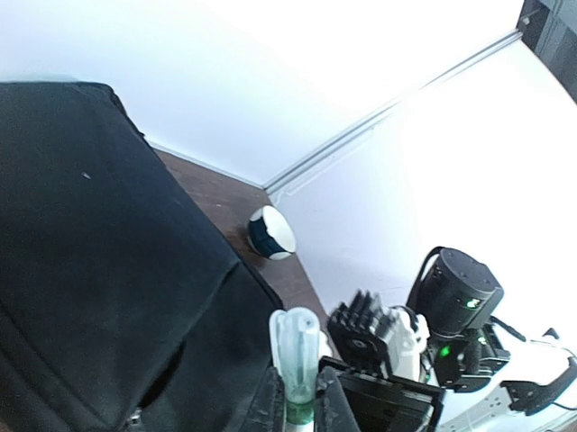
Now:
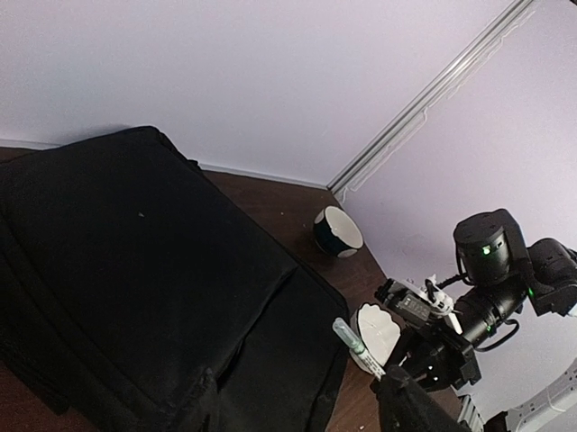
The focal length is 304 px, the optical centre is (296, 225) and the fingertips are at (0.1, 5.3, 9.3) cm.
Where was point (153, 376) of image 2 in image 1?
[85, 372]
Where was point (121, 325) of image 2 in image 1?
[50, 305]
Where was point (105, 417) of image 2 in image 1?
[25, 420]
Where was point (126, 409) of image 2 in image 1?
[50, 412]
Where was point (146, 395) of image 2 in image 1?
[75, 394]
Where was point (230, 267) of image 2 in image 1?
[176, 251]
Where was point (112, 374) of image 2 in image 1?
[35, 366]
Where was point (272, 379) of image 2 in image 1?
[212, 381]
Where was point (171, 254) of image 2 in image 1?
[115, 227]
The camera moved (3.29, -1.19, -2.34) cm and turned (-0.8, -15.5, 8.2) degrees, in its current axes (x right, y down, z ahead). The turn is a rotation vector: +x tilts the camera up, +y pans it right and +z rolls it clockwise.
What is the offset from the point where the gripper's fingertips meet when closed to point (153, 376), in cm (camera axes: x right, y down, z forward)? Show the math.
Match in image 1: (85, 372)
Lens distortion: too large to triangulate
Estimated depth: about 18.0 cm
Right of the camera: about -10.0 cm
Down from the camera: about 10.7 cm
From the fingertips = (right, down, depth) - fingertips = (-10.0, 10.7, 18.0) - (0.1, 5.3, 9.3) = (-10.1, 5.4, 8.7) cm
Between the fingers? no
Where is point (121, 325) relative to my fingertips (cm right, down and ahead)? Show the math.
Match in image 1: (50, 305)
Lens distortion: too large to triangulate
Estimated depth: about 18.6 cm
Right of the camera: about -12.6 cm
Down from the camera: about 7.2 cm
From the fingertips = (right, down, depth) - fingertips = (-12.6, 7.2, 18.6) - (0.1, 5.3, 9.3) = (-12.7, 1.9, 9.3) cm
Between the fingers? no
